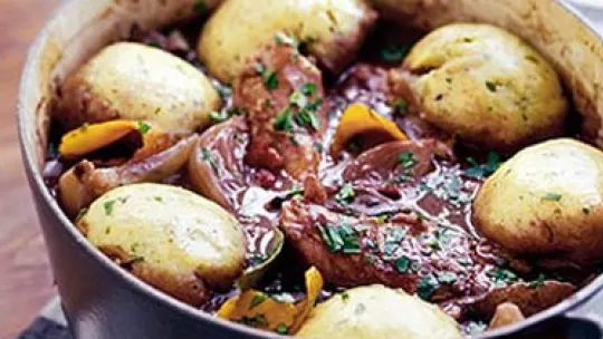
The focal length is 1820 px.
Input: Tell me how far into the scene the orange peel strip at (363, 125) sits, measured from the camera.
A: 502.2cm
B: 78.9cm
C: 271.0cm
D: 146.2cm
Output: B
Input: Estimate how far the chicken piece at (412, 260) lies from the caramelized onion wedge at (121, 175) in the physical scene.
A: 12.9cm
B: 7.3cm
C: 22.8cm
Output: A
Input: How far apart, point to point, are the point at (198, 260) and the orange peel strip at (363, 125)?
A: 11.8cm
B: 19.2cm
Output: A
